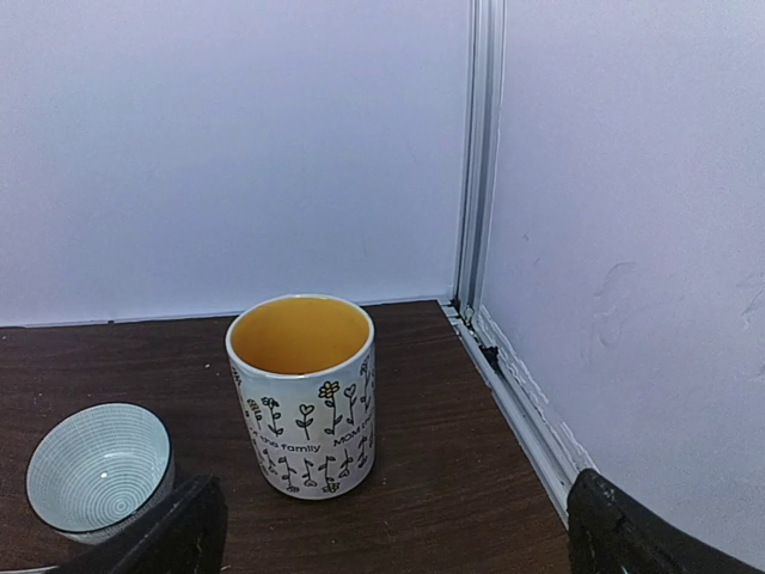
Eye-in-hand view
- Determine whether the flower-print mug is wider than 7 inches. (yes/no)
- No.
